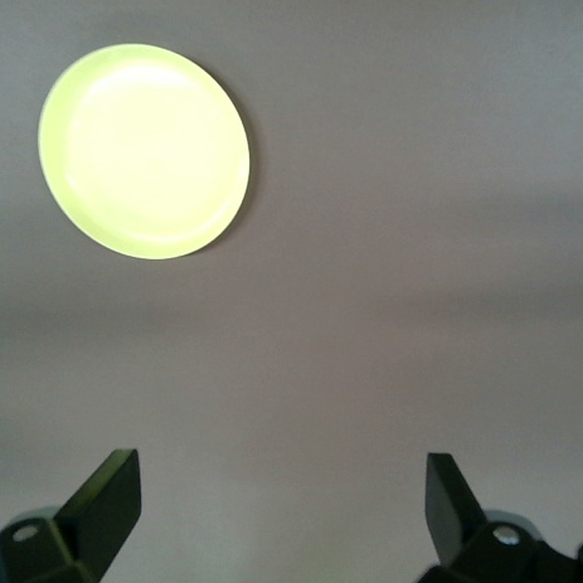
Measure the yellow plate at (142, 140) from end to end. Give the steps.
Physical span ≈ 18.4 cm
Endpoints: (73, 221), (214, 81)
Span in the image = √((214 - 73)² + (221 - 81)²) = 199 px
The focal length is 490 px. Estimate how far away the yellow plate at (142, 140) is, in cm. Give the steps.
Depth = focal length × physical span / span in the image = 490 × 18.4 / 199 = 45.3 cm
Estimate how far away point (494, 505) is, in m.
0.582
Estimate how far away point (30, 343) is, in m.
0.507
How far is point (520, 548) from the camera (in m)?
0.100
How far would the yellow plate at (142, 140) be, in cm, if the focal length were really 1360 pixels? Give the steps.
Depth = focal length × physical span / span in the image = 1360 × 18.4 / 199 = 125.7 cm
